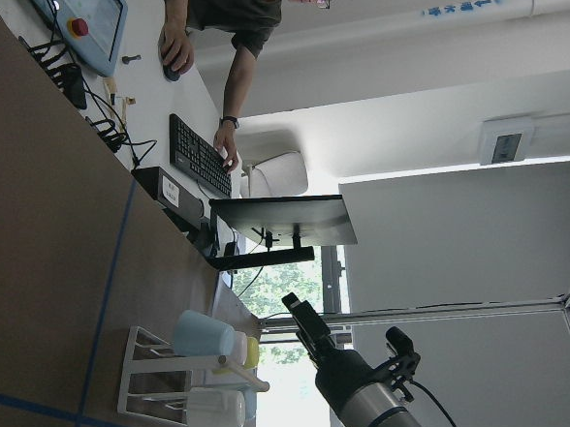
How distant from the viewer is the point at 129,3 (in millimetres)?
1070

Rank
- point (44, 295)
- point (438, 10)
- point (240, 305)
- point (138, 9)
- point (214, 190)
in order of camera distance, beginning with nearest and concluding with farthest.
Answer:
point (44, 295), point (138, 9), point (240, 305), point (214, 190), point (438, 10)

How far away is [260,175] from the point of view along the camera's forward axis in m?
2.628

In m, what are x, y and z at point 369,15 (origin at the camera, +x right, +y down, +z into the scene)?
(0.467, -1.094, 2.494)

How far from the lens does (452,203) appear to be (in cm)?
271.3

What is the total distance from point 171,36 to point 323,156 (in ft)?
5.251

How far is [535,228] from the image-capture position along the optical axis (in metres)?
2.557

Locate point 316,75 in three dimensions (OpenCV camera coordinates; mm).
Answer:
(169, -745, 2433)

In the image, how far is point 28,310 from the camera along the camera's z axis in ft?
1.762

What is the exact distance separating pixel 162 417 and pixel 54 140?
1.658 feet

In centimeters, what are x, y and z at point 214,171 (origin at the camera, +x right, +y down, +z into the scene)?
(-22.8, -13.6, 146.6)

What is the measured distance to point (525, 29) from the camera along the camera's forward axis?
224.8 centimetres

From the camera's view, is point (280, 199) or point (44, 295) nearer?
point (44, 295)

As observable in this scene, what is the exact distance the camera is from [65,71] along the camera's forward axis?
0.702 m

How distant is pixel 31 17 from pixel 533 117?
7.894 feet

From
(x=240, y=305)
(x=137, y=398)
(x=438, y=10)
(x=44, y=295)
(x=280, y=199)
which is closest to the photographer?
(x=44, y=295)

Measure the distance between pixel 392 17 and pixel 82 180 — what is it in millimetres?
2080

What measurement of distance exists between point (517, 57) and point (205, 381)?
2104 millimetres

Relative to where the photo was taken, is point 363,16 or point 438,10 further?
point 363,16

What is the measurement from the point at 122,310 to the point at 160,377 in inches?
6.62

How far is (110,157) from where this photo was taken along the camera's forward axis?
741mm

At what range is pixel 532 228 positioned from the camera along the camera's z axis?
2559 millimetres

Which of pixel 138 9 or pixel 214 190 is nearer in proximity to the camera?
pixel 138 9
